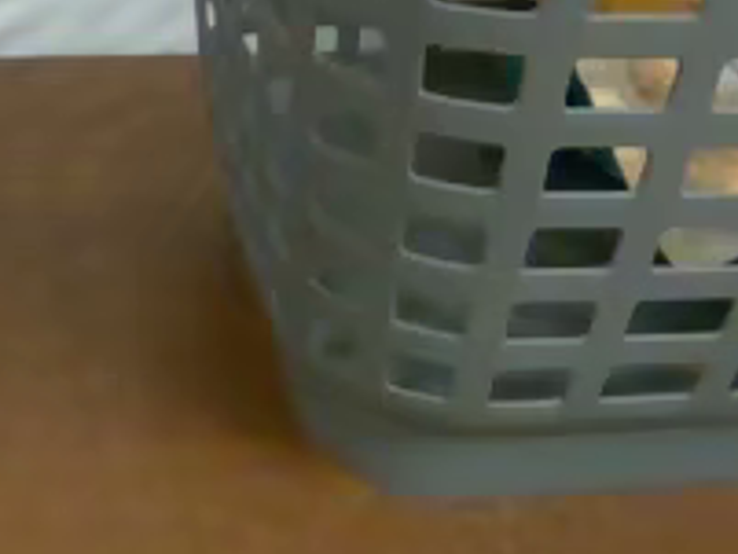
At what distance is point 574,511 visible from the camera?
0.375m

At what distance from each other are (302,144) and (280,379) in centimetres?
11.5

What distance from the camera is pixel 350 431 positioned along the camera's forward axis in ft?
1.194

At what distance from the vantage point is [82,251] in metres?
0.450

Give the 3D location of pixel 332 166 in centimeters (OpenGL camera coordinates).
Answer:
(-1.0, 2.8, -30.7)

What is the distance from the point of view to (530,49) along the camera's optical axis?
0.877 ft

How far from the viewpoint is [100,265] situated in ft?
1.460

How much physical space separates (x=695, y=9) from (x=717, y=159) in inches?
1.95

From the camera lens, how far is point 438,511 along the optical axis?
365 mm

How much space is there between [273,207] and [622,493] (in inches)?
5.33

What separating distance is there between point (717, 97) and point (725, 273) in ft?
0.169

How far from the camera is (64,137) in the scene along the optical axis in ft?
1.729

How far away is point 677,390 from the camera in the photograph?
14.29 inches

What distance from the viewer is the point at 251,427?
38.2 cm

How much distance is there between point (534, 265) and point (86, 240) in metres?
0.205

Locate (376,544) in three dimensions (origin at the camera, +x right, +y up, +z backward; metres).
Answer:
(0.000, -0.075, -0.350)

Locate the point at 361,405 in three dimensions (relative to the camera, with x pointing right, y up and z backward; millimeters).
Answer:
(-4, -37, -355)
